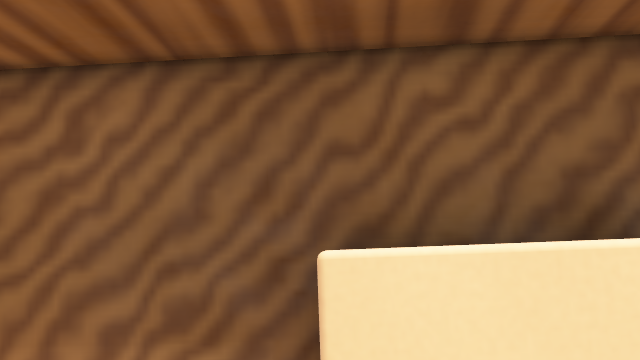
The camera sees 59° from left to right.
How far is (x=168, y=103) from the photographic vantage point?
21.96 inches

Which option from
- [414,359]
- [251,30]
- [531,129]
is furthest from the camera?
[531,129]

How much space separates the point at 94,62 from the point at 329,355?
41.3 cm

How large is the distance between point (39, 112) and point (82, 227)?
12.5cm

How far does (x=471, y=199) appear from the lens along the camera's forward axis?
528 mm

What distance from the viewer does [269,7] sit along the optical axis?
1.503 feet

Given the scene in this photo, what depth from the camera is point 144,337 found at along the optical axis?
1.723 ft

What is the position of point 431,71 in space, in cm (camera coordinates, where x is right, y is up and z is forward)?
(10.8, 10.5, 54.8)

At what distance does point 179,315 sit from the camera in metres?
0.526

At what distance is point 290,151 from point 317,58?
0.096 m

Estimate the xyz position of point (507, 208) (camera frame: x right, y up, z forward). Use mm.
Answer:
(173, -26, 524)

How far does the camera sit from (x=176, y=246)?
1.759ft

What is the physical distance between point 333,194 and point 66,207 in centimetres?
25.8

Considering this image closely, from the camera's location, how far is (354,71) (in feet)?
1.812

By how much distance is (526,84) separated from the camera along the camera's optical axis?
1.775ft

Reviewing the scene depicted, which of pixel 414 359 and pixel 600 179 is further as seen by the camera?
pixel 600 179

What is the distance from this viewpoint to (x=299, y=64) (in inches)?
21.90

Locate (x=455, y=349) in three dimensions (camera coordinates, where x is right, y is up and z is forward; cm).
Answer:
(6.8, -8.5, 28.4)

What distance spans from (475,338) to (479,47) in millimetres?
345

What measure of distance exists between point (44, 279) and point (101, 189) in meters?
0.099

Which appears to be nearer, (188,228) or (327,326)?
(327,326)

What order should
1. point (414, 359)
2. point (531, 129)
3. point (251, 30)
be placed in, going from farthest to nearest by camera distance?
point (531, 129), point (251, 30), point (414, 359)

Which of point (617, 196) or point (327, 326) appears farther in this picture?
point (617, 196)
